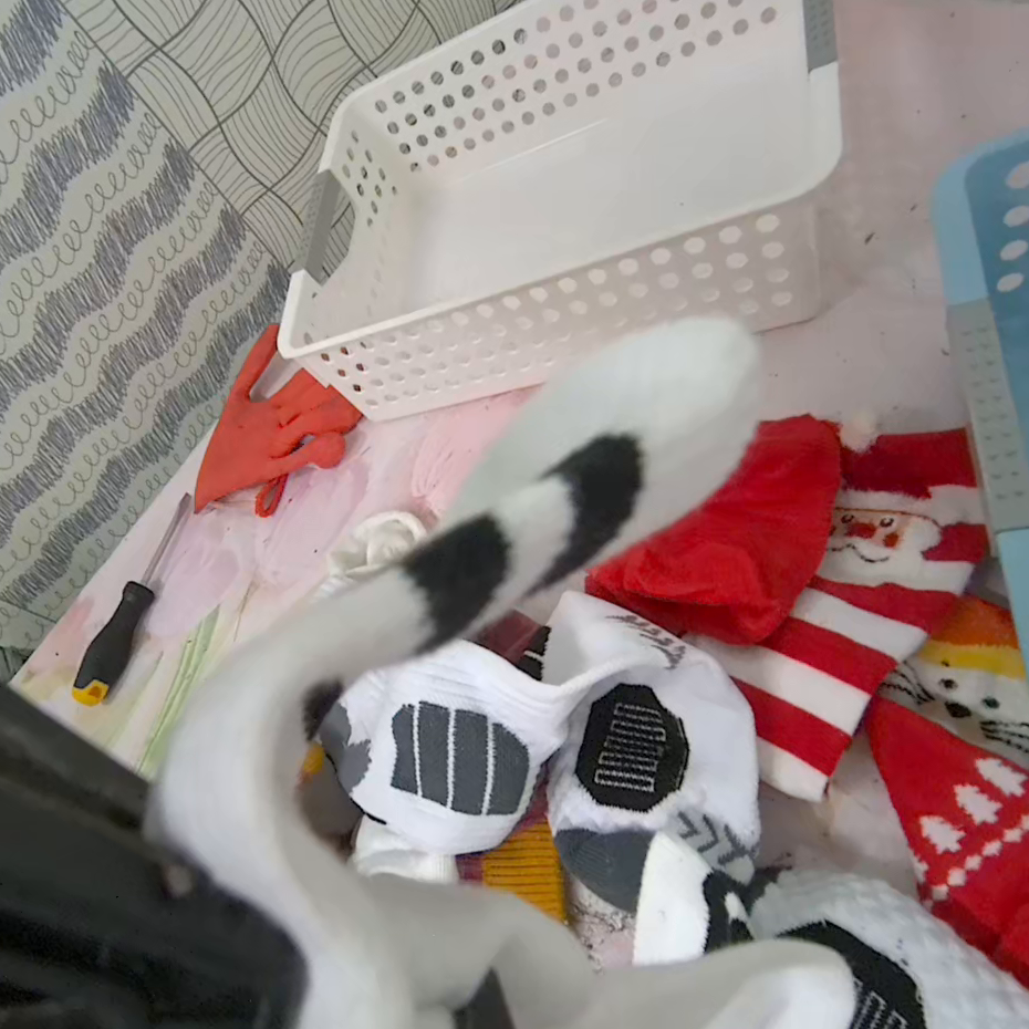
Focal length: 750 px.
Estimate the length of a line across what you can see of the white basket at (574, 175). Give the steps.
Physical span ≈ 29.9 cm
Edges: (312, 229), (839, 102)
Span in the image = √((839 − 312)² + (229 − 102)²) = 542 px
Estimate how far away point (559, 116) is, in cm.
48.9
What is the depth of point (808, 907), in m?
0.25
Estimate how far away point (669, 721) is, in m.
0.29
